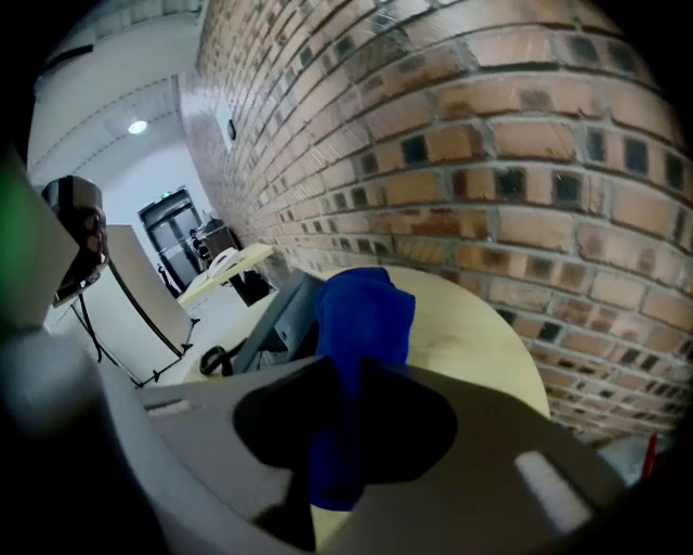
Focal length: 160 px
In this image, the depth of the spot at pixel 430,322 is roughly 0.22 m.
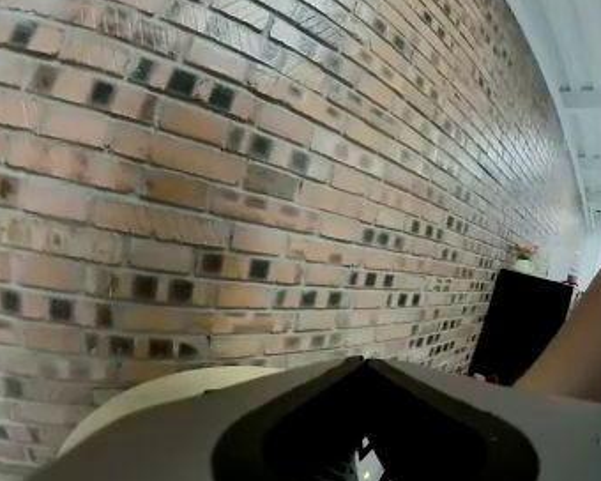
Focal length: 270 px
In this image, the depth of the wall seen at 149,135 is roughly 0.43 m.
